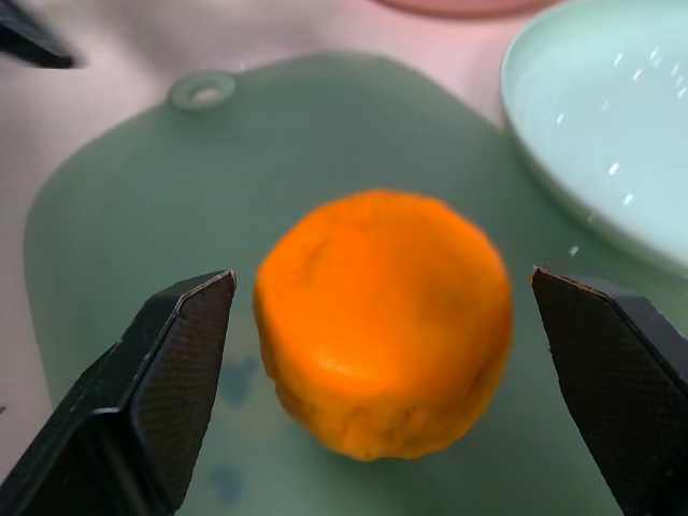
(1) Report the depth value at the orange fruit at (385, 319). (Unit: centimetres)
Solution: 8.1
(2) How far is it from point (294, 318) over to point (114, 117)? (Unit: centimetres)
Solution: 18.7
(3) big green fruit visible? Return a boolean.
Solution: false
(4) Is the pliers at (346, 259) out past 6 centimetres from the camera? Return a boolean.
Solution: not found
